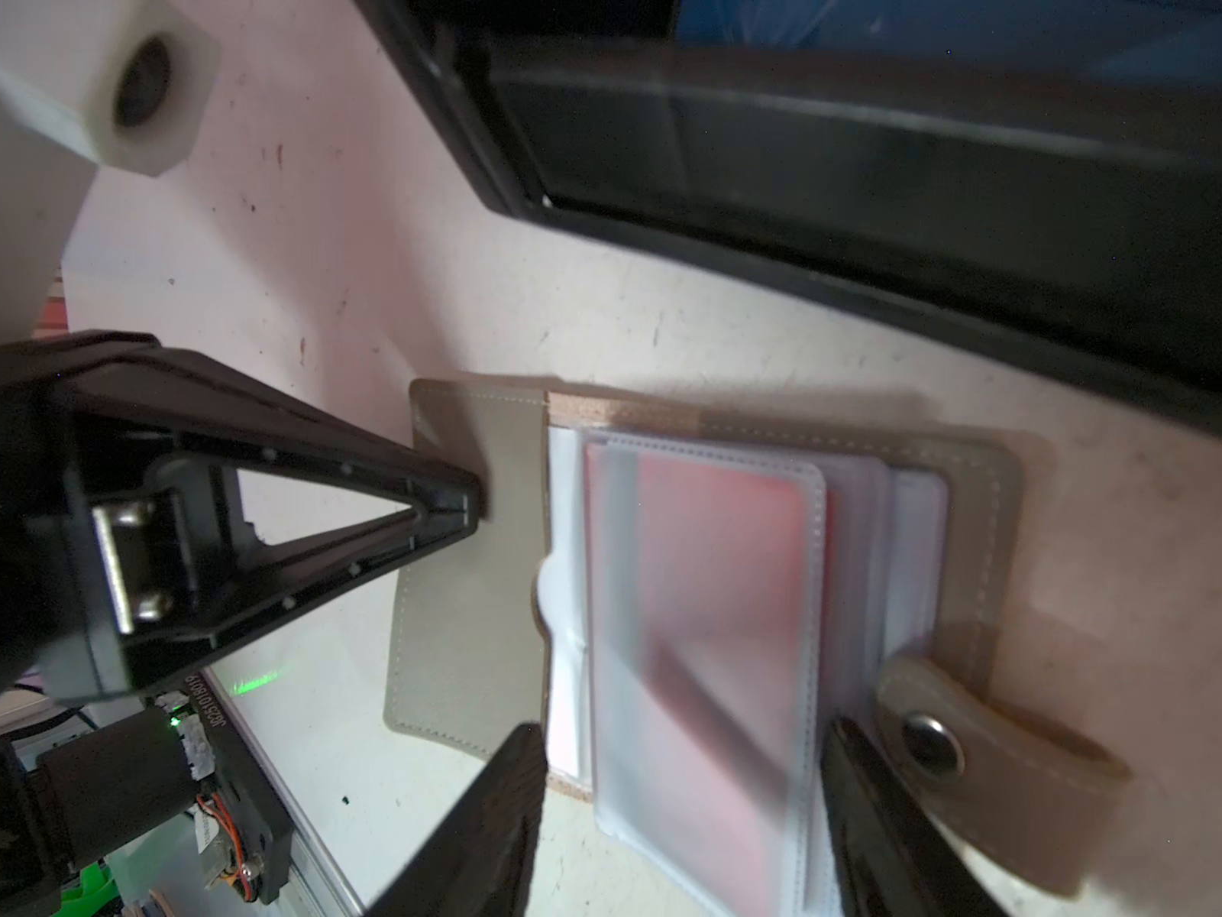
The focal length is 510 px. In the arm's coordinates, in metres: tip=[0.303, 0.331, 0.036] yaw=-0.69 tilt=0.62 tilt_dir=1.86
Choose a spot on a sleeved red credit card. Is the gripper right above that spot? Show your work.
Sleeved red credit card: at (732, 571)
Going straight down, the gripper lands at: (718, 716)
Gap right in the picture: about 0.004 m
Gap up in the picture: about 0.030 m
Picture right, in the arm's axes = (cos(yaw), sin(yaw)) = (cos(-0.69), sin(-0.69)) = (0.771, -0.637)
Picture up, in the arm's axes = (-sin(yaw), cos(yaw)) = (0.637, 0.771)
Move = gap right * picture right + gap up * picture up = 0.004 * (0.771, -0.637) + 0.030 * (0.637, 0.771) = (0.022, 0.021) m
Target = tip + move = (0.303, 0.331) + (0.022, 0.021) = (0.325, 0.352) m
Distance to move = sqrt(0.022^2 + 0.021^2) = 0.030 m
Lined up (within 0.02 m)? 0.030 >= 0.02, so no
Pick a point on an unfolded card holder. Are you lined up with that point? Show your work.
Unfolded card holder: at (461, 635)
Going straight down, the gripper lands at: (718, 716)
Gap right in the picture: about -0.096 m
Gap up in the picture: about -0.011 m, after correcting for the viewing angle (in raw pixels, the point is above the landing spot)
Picture right, in the arm's axes = (cos(yaw), sin(yaw)) = (cos(-0.69), sin(-0.69)) = (0.771, -0.637)
Picture up, in the arm's axes = (-sin(yaw), cos(yaw)) = (0.637, 0.771)
Move = gap right * picture right + gap up * picture up = -0.096 * (0.771, -0.637) + (-0.011) * (0.637, 0.771) = (-0.081, 0.053) m
Target = tip + move = (0.303, 0.331) + (-0.081, 0.053) = (0.222, 0.384) m
Distance to move = sqrt((-0.081)^2 + 0.053^2) = 0.097 m
Lined up (within 0.02 m)? 0.097 >= 0.02, so no
